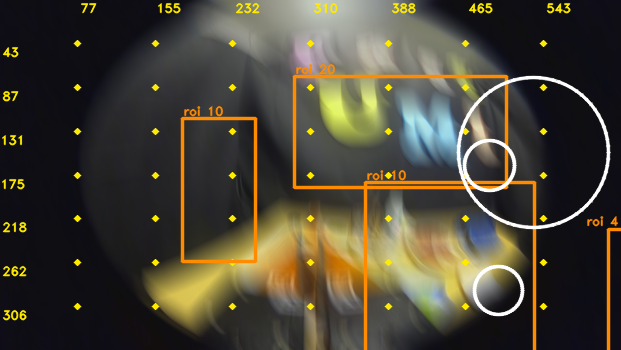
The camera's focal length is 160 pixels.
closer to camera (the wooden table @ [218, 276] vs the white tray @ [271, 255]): The white tray.
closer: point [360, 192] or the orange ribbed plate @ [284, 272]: The orange ribbed plate @ [284, 272].
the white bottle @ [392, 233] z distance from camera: 35.3 centimetres.
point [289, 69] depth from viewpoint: 69.8 centimetres.
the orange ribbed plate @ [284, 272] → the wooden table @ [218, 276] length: 37.0 centimetres.
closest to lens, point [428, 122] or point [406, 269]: Point [406, 269].
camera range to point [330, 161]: 70.1 centimetres.
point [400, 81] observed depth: 57.7 centimetres.
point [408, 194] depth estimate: 63.5 centimetres.
